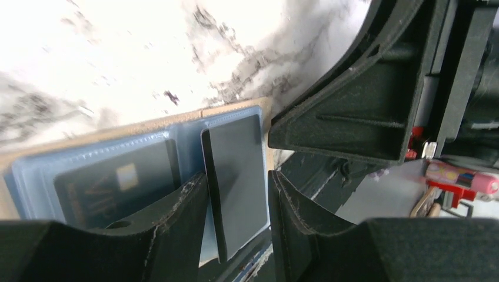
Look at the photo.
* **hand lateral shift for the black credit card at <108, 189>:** Left: 6.0cm
